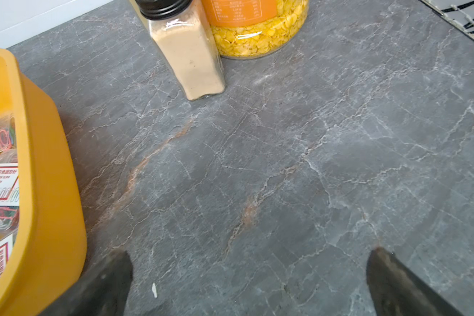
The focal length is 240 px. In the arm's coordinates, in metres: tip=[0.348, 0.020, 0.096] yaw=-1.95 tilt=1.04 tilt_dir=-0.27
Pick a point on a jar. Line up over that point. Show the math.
Jar: at (168, 1)
Going straight down, the gripper lands at: (271, 273)
Offset right in the picture ≈ -0.056 m
Offset up in the picture ≈ 0.145 m
Picture right, in the arm's axes = (cos(yaw), sin(yaw)) = (cos(-1.95), sin(-1.95)) = (-0.370, -0.929)
Picture up, in the arm's axes = (-sin(yaw), cos(yaw)) = (0.929, -0.370)
Move = offset right × picture right + offset up × picture up = -0.056 × (-0.370, -0.929) + 0.145 × (0.929, -0.370) = (0.155, -0.002) m
New position = tip + move = (0.348, 0.020) + (0.155, -0.002) = (0.503, 0.018) m
Length of the move = √(0.155² + (-0.002)²) = 0.155 m
Lined up before the move (within 0.02 m)? 0.155 ≥ 0.02, so no
